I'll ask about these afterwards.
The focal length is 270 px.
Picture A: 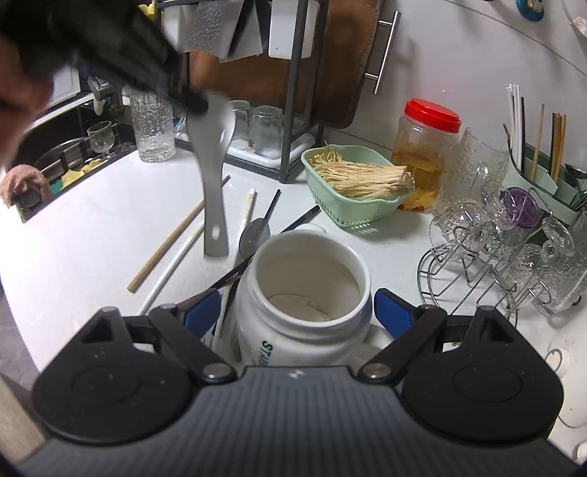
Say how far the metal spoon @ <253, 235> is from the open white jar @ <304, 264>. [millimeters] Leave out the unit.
161
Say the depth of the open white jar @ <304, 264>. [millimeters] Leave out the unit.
183
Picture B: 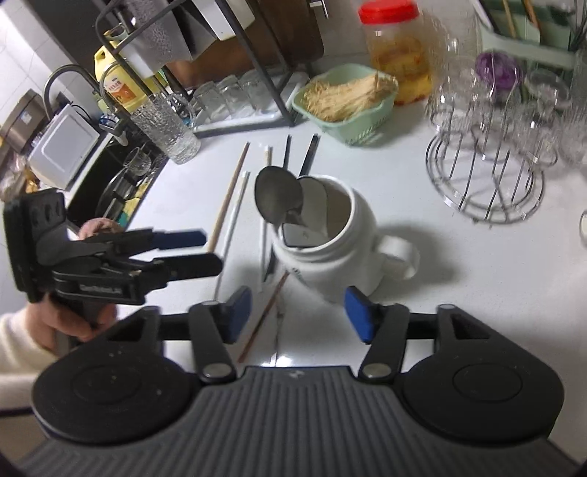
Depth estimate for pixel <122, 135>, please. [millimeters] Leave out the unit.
764
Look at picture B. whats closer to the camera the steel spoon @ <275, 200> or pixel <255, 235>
steel spoon @ <275, 200>
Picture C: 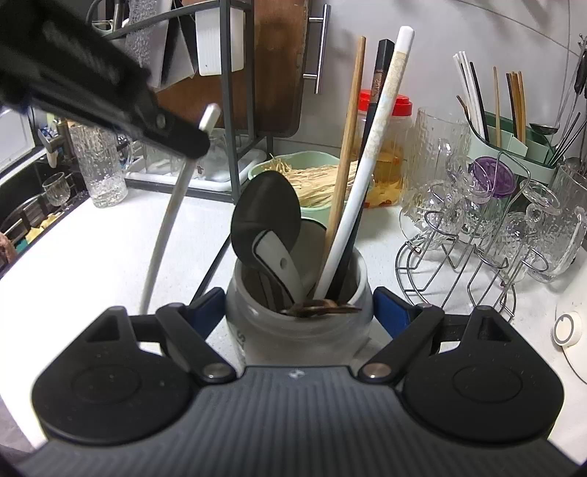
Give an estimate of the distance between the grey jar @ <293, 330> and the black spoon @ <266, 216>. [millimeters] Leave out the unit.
45
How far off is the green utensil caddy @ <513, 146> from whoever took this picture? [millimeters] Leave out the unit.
303
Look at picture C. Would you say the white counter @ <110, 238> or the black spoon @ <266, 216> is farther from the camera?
white counter
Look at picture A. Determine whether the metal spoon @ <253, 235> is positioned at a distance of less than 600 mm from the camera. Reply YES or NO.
YES
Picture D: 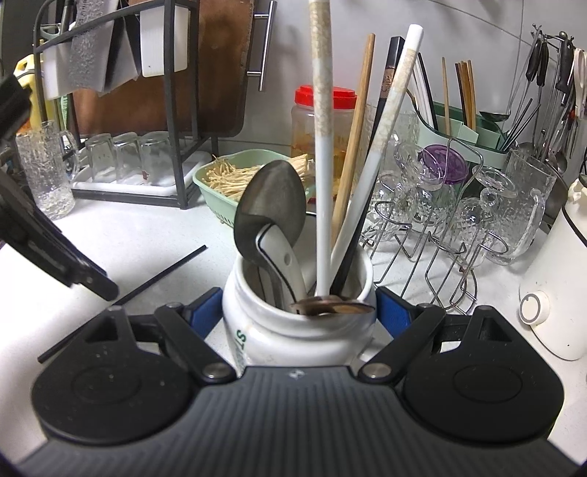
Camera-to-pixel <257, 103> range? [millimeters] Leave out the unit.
446
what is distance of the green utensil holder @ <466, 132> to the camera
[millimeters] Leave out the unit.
343
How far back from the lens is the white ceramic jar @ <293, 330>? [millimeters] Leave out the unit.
93
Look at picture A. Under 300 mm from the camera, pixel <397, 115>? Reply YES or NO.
NO
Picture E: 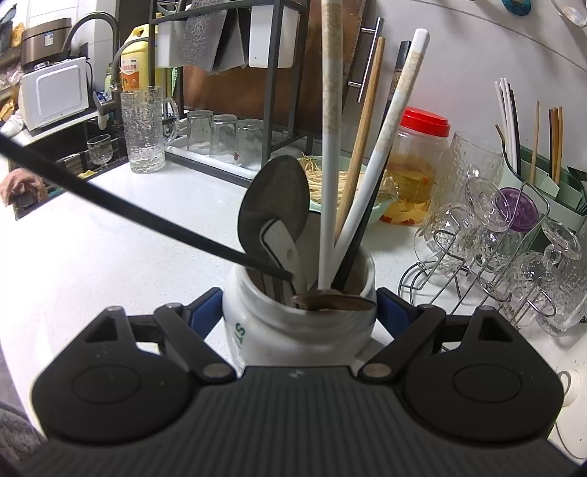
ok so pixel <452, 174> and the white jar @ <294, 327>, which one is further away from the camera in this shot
pixel <452, 174>
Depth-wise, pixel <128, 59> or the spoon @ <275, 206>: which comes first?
spoon @ <275, 206>
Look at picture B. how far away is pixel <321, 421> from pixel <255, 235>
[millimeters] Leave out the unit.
331
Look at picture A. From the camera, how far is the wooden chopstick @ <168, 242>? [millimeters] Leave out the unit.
301
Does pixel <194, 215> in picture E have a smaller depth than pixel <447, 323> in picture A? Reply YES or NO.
NO
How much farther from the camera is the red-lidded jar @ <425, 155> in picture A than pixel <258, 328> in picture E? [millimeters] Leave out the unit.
286
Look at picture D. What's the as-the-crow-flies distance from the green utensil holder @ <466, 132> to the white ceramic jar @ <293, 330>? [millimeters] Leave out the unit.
403
